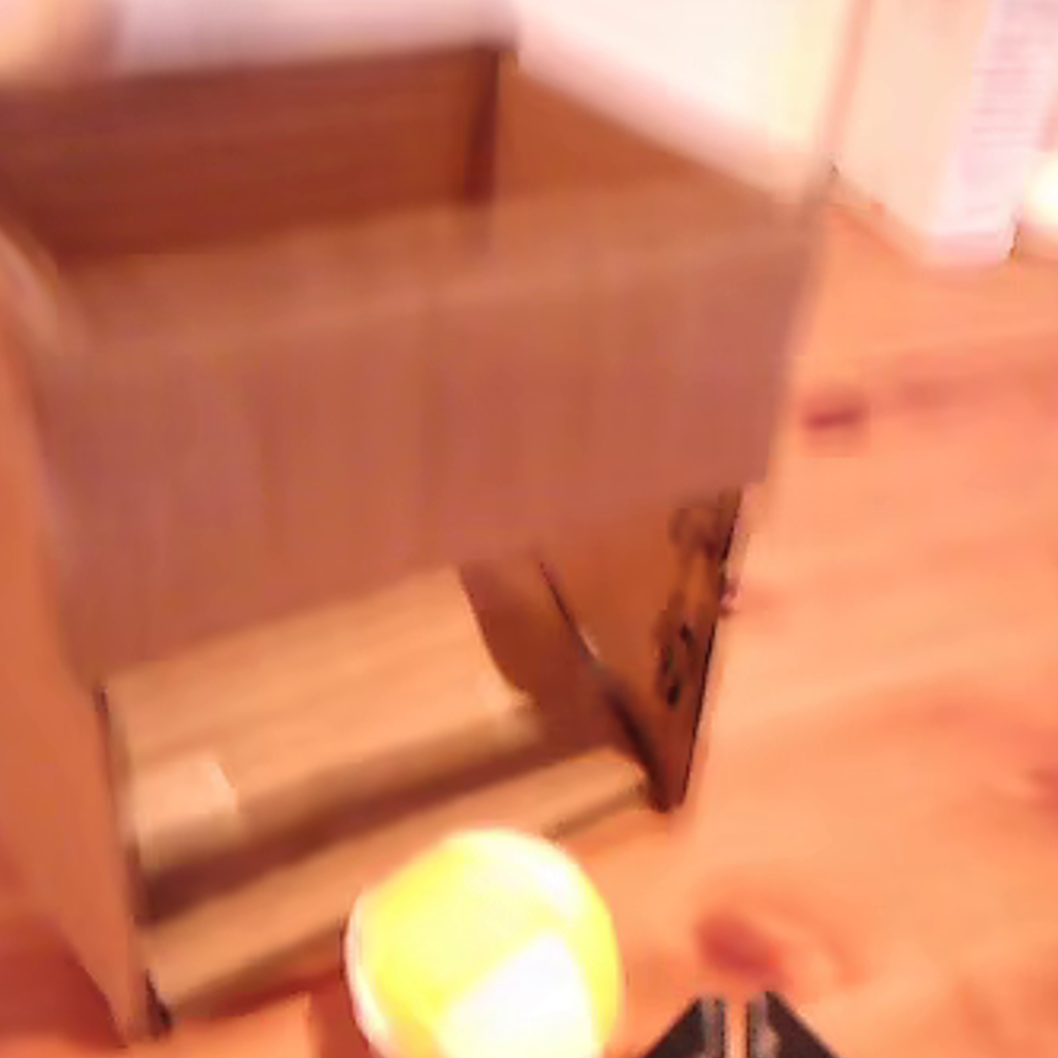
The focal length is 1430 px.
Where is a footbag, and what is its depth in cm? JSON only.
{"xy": [484, 967], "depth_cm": 29.0}
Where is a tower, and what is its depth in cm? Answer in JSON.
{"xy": [303, 459], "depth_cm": 23.8}
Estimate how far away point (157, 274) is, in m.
0.302
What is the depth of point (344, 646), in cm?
37.1
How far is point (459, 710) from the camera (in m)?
0.368
